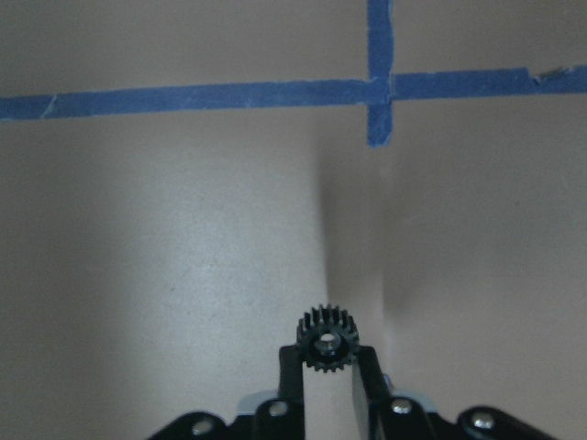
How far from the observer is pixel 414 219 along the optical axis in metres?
0.18

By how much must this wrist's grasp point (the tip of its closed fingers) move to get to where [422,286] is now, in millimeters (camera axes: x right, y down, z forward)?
(42, -29, 21)

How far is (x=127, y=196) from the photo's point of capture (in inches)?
7.36

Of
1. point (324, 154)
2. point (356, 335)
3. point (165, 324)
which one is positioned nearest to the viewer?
point (356, 335)

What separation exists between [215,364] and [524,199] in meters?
0.15

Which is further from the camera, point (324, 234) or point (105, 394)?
point (105, 394)

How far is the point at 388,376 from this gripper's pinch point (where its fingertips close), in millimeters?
44

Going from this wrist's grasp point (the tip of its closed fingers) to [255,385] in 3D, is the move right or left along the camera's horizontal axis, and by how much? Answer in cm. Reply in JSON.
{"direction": "left", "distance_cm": 3.0}

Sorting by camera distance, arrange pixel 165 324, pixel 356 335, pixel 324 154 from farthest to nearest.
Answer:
pixel 165 324, pixel 324 154, pixel 356 335

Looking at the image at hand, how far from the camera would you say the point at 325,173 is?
176 mm

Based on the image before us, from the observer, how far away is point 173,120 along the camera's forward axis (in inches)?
7.00

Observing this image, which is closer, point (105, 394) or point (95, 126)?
point (95, 126)

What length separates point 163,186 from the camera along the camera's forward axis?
0.18 m

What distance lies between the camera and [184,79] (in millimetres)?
174

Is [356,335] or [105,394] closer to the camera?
[356,335]

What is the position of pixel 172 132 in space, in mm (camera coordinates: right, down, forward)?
(-51, -37, 179)

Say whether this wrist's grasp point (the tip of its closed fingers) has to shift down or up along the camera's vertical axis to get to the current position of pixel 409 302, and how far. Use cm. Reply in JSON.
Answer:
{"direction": "up", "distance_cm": 2.2}

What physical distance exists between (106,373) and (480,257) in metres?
0.18

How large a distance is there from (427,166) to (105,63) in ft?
0.46

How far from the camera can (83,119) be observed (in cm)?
18.2

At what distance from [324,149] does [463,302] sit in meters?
0.09

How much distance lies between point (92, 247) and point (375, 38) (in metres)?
0.15

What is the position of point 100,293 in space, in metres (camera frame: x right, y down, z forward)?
(-0.091, 0.034, 0.198)

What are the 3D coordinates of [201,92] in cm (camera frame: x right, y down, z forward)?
(-3.8, -5.2, 17.4)

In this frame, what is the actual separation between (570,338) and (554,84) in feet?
0.34

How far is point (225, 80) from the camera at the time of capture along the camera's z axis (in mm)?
172

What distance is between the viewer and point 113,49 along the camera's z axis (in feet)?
0.57
